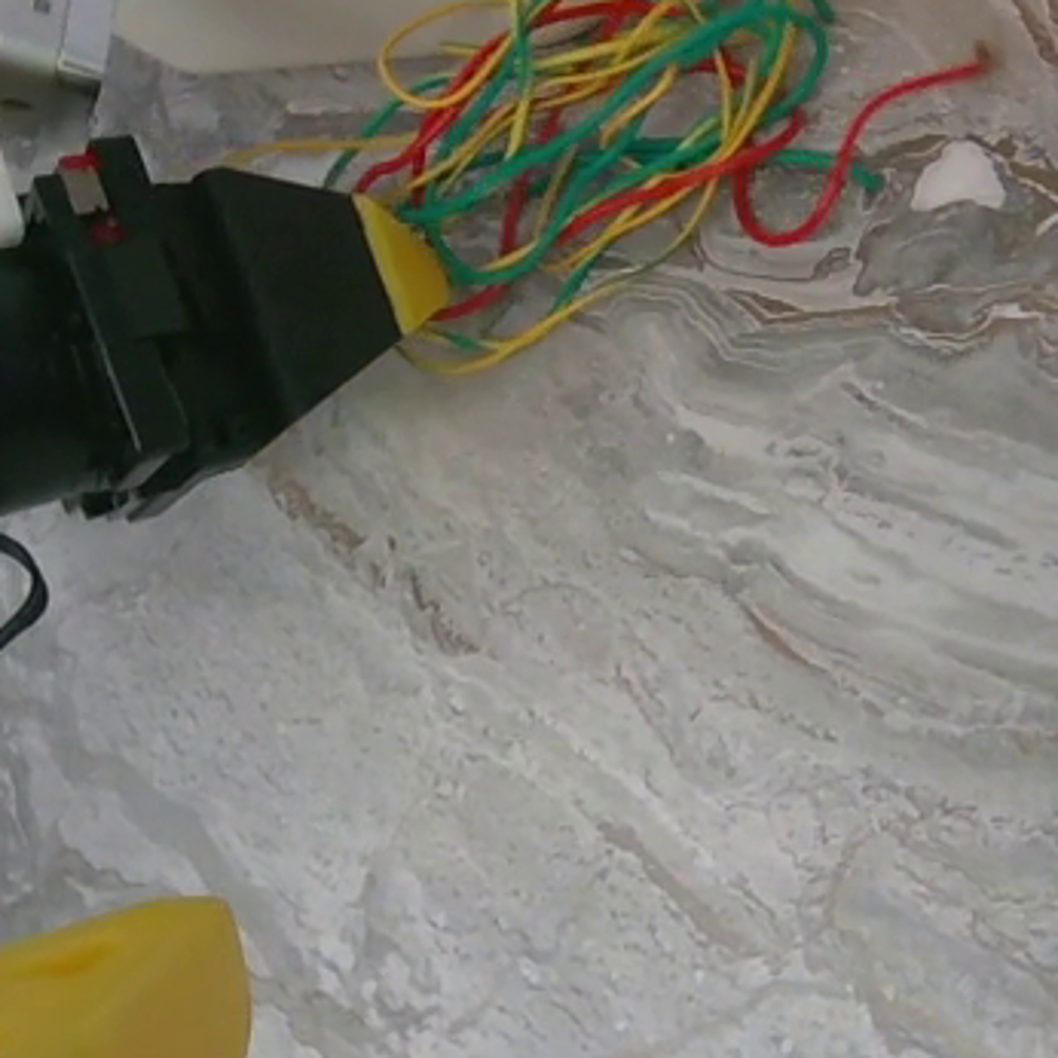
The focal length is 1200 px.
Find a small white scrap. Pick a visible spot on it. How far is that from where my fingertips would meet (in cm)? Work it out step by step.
Where the fingertips would meet: at (662, 945), depth ≈ 9.3 cm
Small white scrap: at (961, 172), depth ≈ 27.1 cm
Ahead = object depth − fingertip depth = 27.1 − 9.3 = 17.8 cm
Right of the fingertips ≈ 7.0 cm
Down from the fingertips ≈ -10.9 cm
Straight-line distance = √(ahead² + right² + down²) = √(17.8² + 7.0² + (-10.9)²) = 22.0 cm
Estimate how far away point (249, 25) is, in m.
0.372
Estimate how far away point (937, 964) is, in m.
0.225
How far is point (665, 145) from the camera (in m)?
0.313
